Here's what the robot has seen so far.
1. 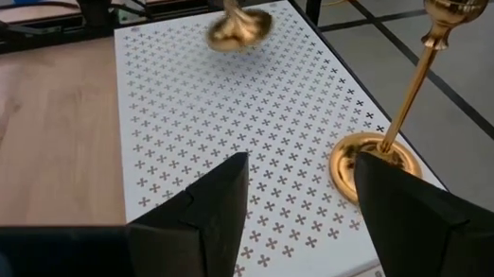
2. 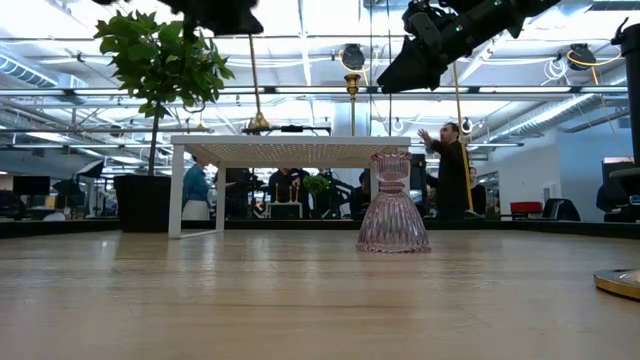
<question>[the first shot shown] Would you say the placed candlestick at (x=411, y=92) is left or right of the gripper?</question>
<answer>Right</answer>
